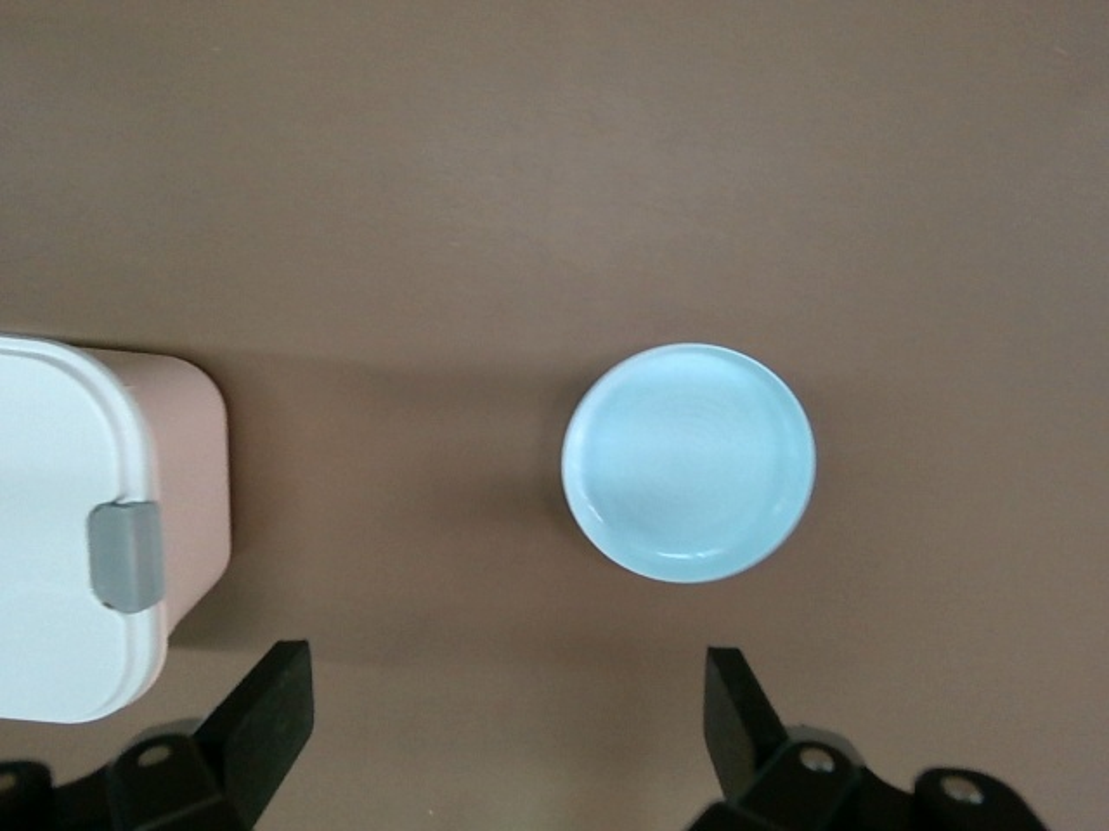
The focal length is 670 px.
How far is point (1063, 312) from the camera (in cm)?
47.7
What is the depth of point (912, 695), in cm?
54.6
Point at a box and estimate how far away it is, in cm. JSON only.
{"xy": [80, 539], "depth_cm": 37.7}
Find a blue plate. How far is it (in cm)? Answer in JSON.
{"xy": [688, 461], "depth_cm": 51.0}
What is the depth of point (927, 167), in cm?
46.1
